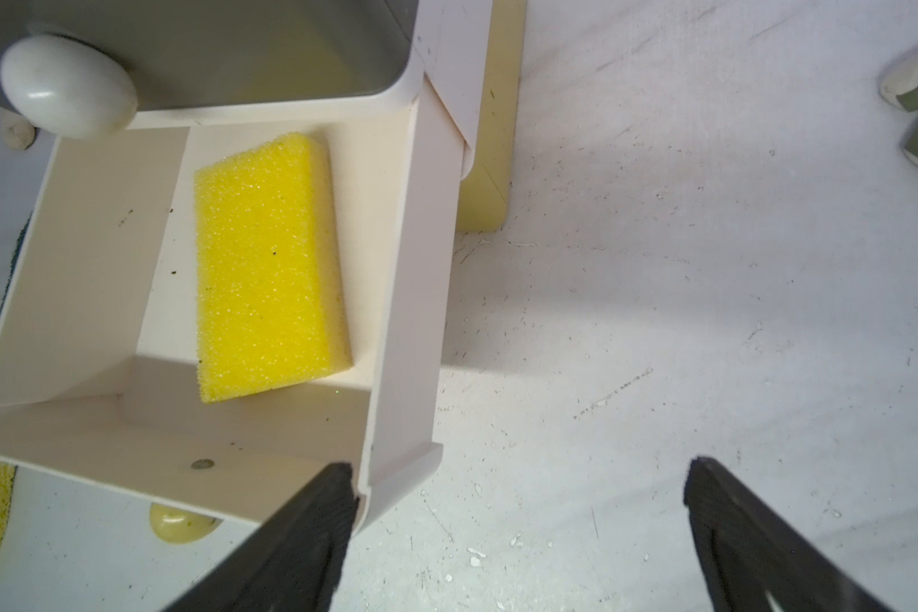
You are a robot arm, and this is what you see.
The forward distance from the fingertips along the tool axis to the yellow sponge at x=271, y=307 is 9.0 cm.
To line the gripper up with the yellow sponge at x=271, y=307, it needs to move 11.8 cm left.
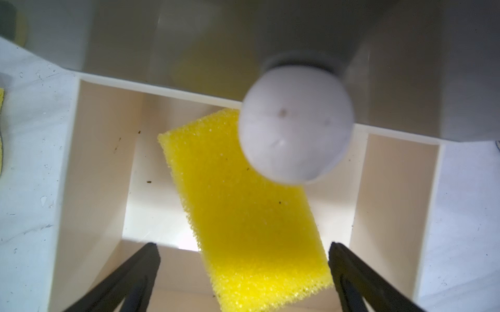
The forward distance from the fingertips along the tool axis to the sponge at x=250, y=218 is 1.1 cm.
To line the gripper up with the sponge at x=250, y=218, it needs to move 0.3 cm right.
